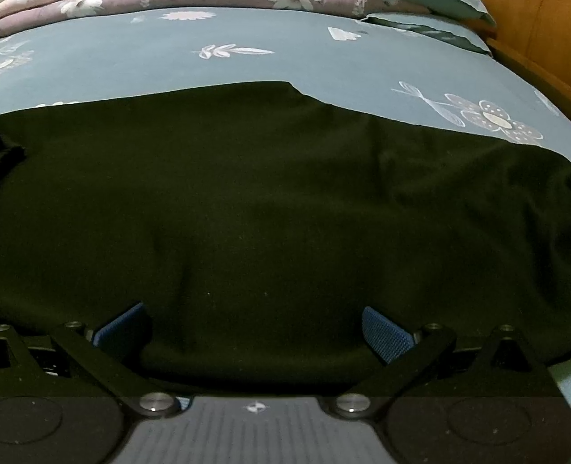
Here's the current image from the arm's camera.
Q: If I'm looking through this camera, how far away is point (x=518, y=274)?
A: 16.6 centimetres
Q: What's the z-distance of point (x=140, y=170) from the camera?
A: 21.2 centimetres
Q: How far off is point (x=213, y=65) from point (x=239, y=435)?
A: 44.2 centimetres
Q: At what distance from the camera does point (x=213, y=65) appear?
A: 39.8 centimetres
Q: what is distance of point (x=239, y=435) to the camera
A: 4.9 centimetres
Q: If you measured from the camera, would point (x=391, y=344) or point (x=236, y=74) be closer?
A: point (x=391, y=344)
Q: Please compute the straight-line distance between point (x=391, y=344) and point (x=236, y=74).
A: 36.6 centimetres
